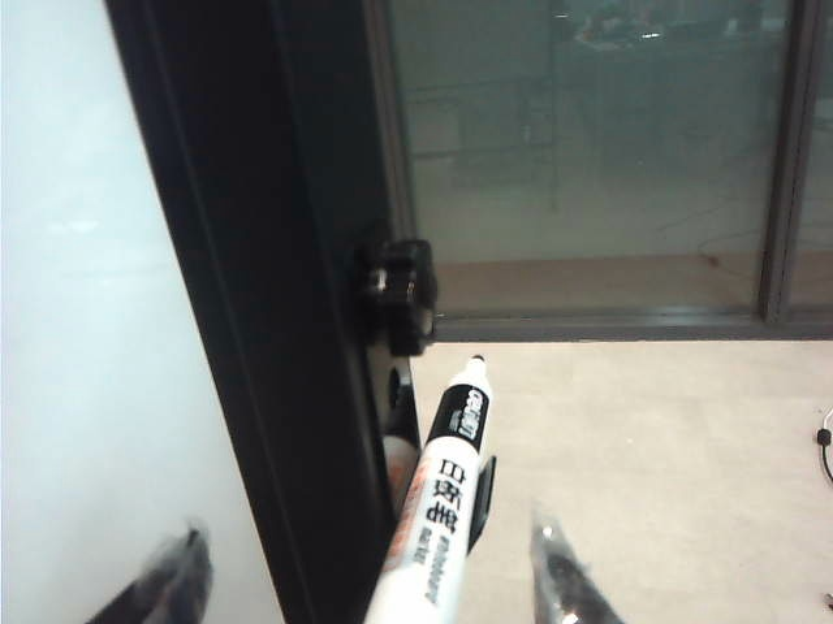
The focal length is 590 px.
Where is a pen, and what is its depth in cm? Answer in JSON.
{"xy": [437, 514], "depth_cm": 11.8}
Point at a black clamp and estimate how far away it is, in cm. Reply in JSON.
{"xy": [400, 293], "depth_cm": 10.5}
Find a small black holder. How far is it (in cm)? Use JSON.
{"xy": [480, 501], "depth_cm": 13.0}
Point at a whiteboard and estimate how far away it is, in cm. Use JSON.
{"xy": [78, 325], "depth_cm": 12.8}
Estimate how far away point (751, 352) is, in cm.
167.4
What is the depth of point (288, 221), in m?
0.091
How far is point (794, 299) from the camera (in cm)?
168.7
